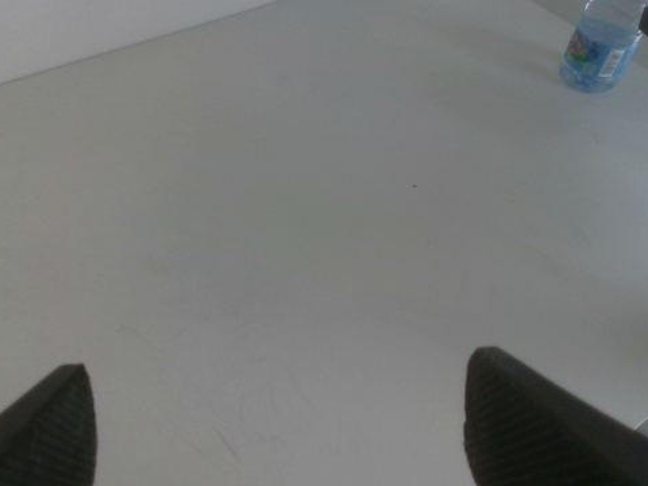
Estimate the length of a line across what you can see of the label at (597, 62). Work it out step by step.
True size ≈ 3.5 cm
Endpoints: (594, 76), (602, 43)
Apparent size = √((602 − 594)² + (76 − 43)²) = 34 px
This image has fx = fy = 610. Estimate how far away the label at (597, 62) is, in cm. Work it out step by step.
Depth = focal length × true size / apparent size = 610 × 3.5 / 34 = 62.8 cm
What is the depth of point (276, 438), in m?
0.41
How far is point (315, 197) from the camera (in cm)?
55.4
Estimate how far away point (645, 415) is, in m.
0.43
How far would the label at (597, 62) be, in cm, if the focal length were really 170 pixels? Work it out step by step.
Depth = focal length × true size / apparent size = 170 × 3.5 / 34 = 17.5 cm
